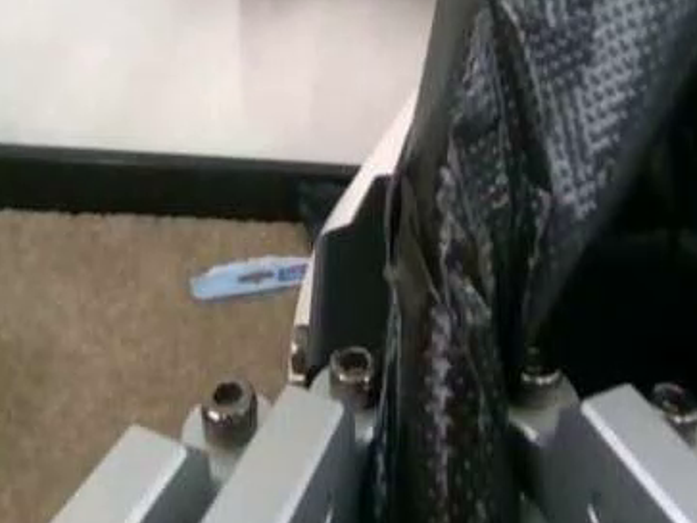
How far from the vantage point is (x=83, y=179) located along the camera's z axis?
0.51m

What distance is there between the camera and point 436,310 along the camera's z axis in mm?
89

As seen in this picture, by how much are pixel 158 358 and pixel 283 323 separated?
0.336 feet

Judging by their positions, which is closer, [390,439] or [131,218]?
[390,439]

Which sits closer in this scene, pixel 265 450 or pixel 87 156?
pixel 265 450

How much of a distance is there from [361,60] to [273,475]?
443mm

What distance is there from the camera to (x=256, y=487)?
0.246ft

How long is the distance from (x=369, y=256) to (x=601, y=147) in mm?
48

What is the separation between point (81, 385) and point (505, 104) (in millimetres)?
439

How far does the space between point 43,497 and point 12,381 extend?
0.240 ft

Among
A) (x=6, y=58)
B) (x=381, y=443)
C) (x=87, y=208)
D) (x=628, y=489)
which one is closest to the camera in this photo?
(x=628, y=489)

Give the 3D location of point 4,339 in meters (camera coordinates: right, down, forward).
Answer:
(-0.253, 0.043, 0.462)

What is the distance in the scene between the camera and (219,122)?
1.678ft

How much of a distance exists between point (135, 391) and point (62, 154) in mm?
156

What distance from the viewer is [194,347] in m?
0.50

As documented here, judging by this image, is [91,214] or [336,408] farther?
[91,214]

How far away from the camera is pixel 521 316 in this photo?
0.300ft

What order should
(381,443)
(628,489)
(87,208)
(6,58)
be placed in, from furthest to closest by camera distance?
(87,208), (6,58), (381,443), (628,489)

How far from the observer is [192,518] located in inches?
3.28

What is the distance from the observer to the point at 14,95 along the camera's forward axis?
0.46 m

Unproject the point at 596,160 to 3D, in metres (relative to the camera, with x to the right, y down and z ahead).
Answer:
(0.034, -0.010, 0.084)

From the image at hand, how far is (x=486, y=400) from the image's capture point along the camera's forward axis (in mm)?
88

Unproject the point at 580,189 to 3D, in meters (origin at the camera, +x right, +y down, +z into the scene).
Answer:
(0.032, -0.007, 0.085)
